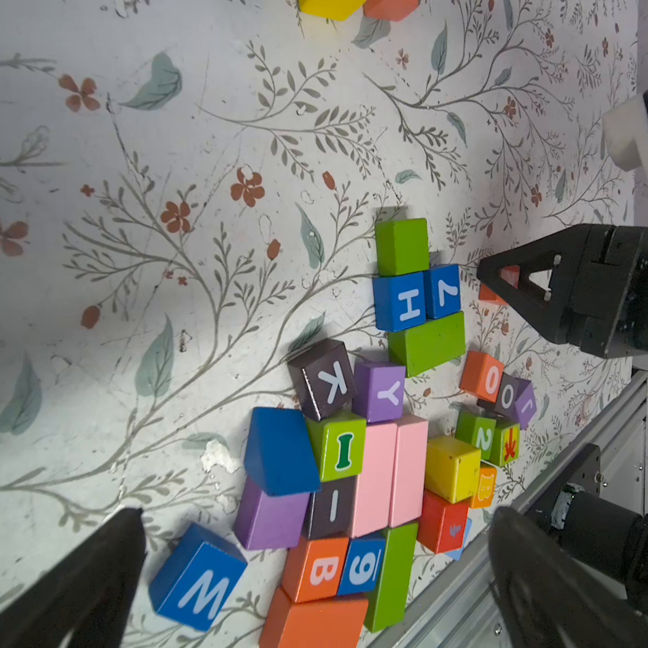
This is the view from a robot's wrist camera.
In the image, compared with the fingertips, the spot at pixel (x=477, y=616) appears lower.
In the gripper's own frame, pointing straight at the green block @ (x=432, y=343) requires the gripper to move down.
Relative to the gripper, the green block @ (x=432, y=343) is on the right.
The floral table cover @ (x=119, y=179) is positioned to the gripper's left.
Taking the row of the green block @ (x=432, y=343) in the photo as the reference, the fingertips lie below it.
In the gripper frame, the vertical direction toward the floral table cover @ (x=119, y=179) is up.
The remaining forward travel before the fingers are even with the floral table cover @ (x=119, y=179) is 92mm.
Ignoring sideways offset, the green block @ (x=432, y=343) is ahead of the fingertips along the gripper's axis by 145mm.
